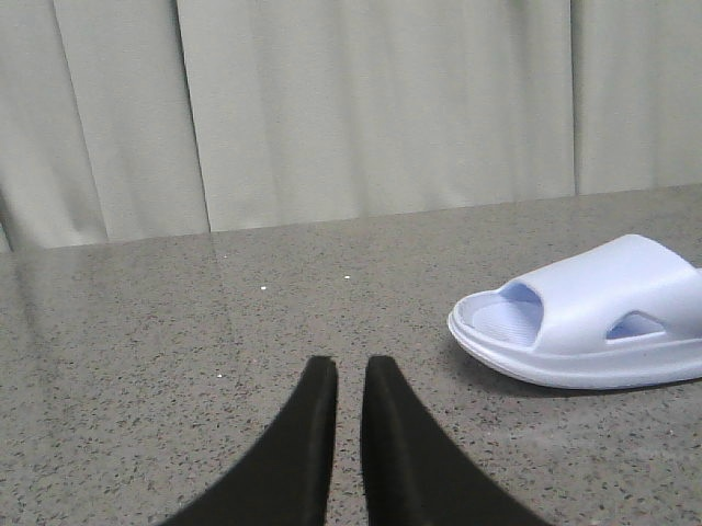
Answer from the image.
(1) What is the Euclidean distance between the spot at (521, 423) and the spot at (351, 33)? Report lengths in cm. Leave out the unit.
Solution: 46.7
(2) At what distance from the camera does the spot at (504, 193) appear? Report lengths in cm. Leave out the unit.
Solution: 64.8
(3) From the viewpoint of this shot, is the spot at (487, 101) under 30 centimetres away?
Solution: no
